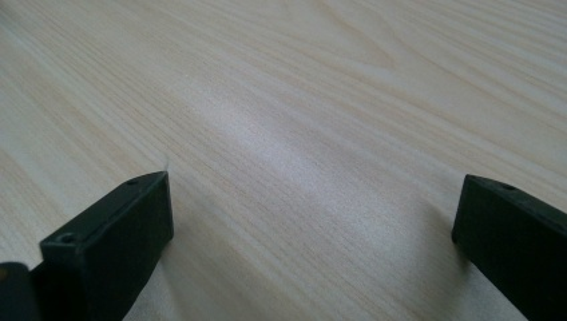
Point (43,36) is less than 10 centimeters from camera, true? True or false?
False.
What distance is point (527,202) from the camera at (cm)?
~6 centimeters.
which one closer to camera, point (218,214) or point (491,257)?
Point (491,257).
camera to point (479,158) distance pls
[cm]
~11 centimeters.
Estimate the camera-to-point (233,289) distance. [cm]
~9 centimeters.
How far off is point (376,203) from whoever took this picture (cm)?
~10 centimeters.
